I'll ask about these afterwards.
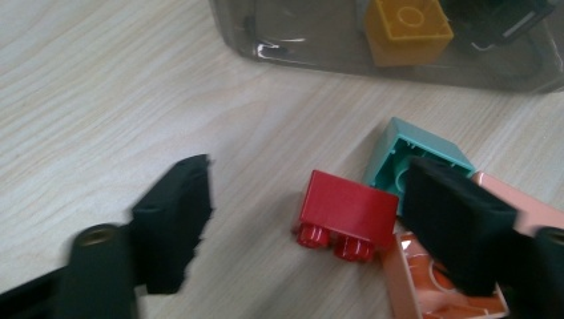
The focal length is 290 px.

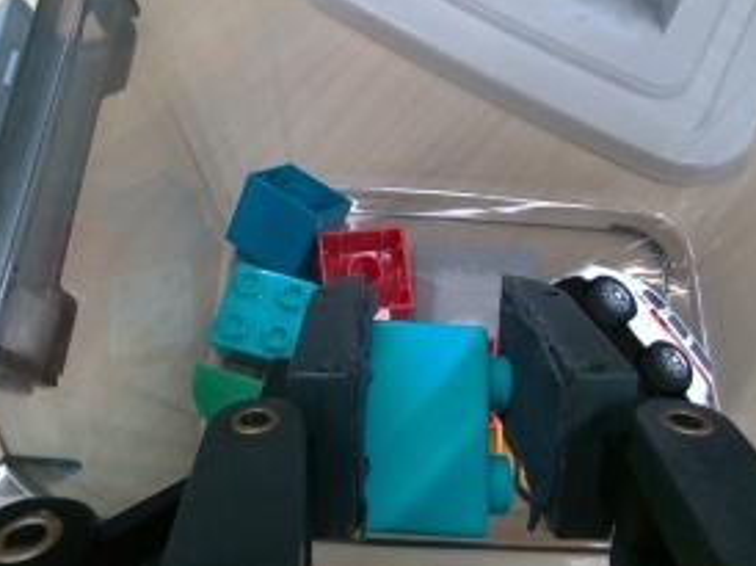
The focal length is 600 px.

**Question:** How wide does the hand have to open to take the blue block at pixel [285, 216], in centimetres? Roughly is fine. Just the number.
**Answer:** 3

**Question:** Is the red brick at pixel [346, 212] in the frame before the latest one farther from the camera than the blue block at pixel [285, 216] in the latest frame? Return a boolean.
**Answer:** false

